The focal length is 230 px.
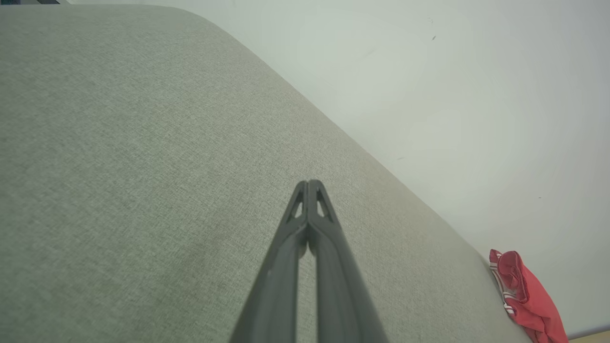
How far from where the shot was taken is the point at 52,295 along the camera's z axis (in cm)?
10.9

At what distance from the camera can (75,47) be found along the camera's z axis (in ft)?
0.651

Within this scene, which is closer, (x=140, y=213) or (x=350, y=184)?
(x=140, y=213)

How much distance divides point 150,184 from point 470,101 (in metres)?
0.665

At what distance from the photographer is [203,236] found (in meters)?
0.168

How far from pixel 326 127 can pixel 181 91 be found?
237mm

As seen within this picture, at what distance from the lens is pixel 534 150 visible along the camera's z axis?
23.05 inches

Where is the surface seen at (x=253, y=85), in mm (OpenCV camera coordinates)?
(-75, -116, 336)

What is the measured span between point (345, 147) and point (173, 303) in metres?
0.323

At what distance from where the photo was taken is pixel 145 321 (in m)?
0.126

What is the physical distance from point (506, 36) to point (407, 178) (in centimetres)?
40.4

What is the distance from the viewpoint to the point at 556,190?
628mm

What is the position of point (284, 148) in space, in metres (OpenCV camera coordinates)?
(-0.025, -0.020, 0.279)

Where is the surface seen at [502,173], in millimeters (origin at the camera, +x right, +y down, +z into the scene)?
(550, 25, 633)

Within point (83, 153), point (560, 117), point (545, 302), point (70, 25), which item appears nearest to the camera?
point (83, 153)

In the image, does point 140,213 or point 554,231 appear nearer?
point 140,213

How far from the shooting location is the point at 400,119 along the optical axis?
0.608m

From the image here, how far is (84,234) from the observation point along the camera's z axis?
0.130 metres

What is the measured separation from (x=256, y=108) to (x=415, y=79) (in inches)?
17.10

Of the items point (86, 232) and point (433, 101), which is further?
point (433, 101)

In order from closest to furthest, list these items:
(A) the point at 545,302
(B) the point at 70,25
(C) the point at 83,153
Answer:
(C) the point at 83,153 < (B) the point at 70,25 < (A) the point at 545,302

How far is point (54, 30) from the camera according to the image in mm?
198

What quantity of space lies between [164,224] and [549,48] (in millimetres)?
751
